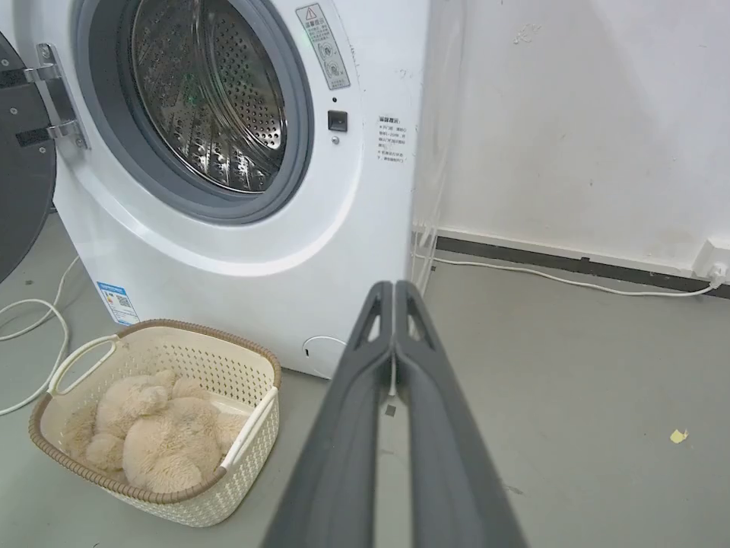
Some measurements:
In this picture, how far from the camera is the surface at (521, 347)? 77.3 cm.
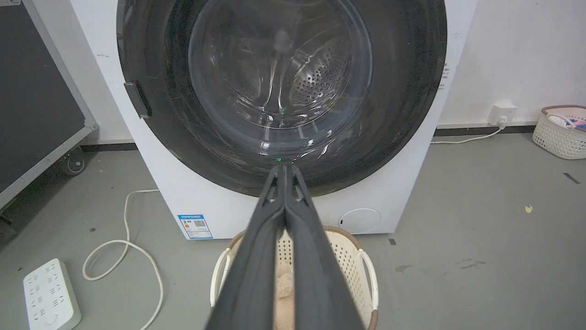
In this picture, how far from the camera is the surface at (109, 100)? 95.6 cm.
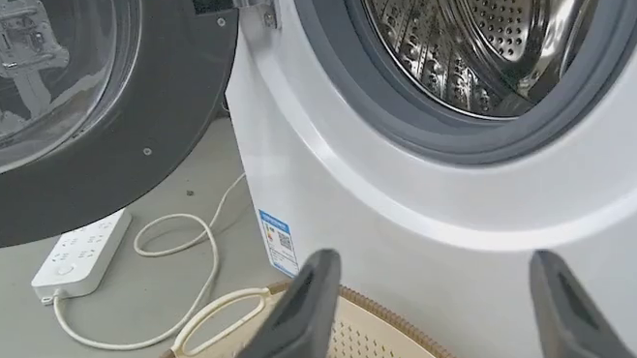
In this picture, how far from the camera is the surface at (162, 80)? 51.3 cm.
